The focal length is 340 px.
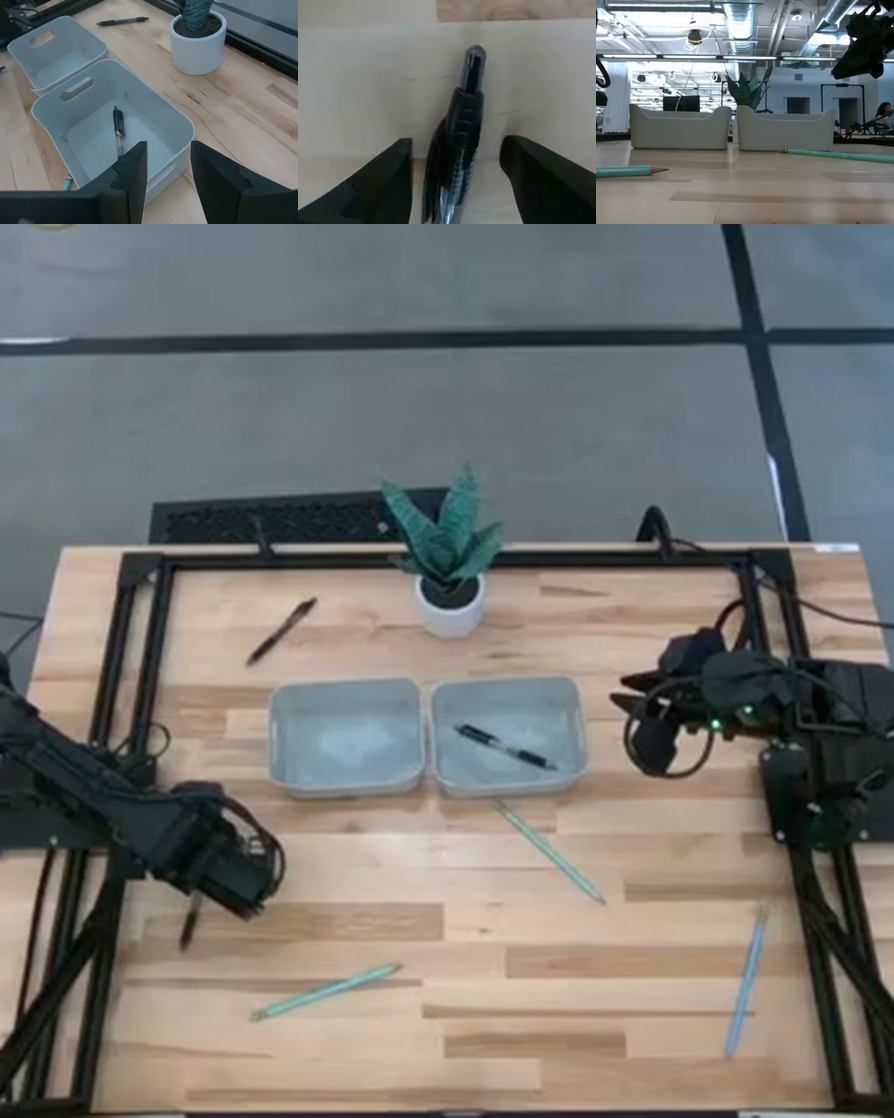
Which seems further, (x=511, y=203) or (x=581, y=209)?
(x=511, y=203)

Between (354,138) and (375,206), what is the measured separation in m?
0.05

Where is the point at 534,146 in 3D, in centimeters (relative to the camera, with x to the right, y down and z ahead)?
(2.5, 1.0, 10.0)

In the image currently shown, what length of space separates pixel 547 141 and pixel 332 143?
70 millimetres

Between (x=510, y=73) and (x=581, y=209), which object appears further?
(x=510, y=73)

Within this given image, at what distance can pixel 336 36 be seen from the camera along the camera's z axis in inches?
3.98

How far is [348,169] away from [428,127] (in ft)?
0.10

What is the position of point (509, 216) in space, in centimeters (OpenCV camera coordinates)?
(2.1, 3.5, 11.9)

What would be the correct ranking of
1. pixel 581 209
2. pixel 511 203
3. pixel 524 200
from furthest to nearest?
1. pixel 511 203
2. pixel 524 200
3. pixel 581 209

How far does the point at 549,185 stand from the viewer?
8.0 cm

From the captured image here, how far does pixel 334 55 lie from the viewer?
103 mm

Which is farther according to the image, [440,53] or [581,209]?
[440,53]

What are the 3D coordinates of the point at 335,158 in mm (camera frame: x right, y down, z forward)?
(-38, 16, 114)

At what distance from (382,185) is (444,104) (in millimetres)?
42

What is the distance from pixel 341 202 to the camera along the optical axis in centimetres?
6.5

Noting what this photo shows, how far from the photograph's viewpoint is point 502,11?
98 mm

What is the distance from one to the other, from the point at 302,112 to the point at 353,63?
2.5 centimetres

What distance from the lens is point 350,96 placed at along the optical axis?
107 millimetres

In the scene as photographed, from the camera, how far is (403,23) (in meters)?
0.10

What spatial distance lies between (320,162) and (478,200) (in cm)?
5.5

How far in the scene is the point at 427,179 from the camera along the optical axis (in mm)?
109

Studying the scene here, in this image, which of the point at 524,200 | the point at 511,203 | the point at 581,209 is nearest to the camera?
the point at 581,209

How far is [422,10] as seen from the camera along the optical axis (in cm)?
9.8
